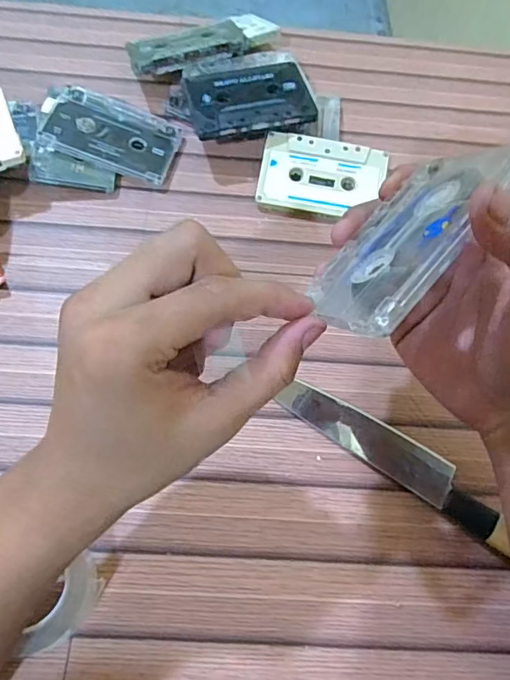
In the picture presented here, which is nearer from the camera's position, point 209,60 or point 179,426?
point 179,426

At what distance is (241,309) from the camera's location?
198 millimetres

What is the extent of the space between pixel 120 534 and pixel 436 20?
167.8cm

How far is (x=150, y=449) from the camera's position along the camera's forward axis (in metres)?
0.201

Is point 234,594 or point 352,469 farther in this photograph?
point 352,469

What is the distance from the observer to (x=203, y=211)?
41.1 cm

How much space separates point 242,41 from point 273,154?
113mm

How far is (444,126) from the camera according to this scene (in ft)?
1.542

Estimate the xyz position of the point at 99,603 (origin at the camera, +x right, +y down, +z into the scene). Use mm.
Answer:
(-85, 144, 277)

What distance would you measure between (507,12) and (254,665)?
49.83 inches

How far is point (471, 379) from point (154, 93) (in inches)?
15.17

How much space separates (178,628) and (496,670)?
17.4 centimetres

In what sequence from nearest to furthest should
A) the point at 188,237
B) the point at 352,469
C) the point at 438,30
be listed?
the point at 188,237 → the point at 352,469 → the point at 438,30

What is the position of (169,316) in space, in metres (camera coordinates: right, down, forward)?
(-0.031, -0.008, 0.182)

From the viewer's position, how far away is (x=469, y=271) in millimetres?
266

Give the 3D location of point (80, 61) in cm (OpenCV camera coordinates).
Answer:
(-17.0, -27.0, 50.0)

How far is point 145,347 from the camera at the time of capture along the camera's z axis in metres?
0.178

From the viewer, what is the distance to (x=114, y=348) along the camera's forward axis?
0.176 meters

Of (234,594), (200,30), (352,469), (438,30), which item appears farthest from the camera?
(438,30)

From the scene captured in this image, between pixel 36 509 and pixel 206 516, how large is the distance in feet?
0.387

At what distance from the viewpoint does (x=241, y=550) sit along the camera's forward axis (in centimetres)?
29.5

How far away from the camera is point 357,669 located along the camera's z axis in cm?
26.9

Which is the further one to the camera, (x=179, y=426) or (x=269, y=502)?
(x=269, y=502)
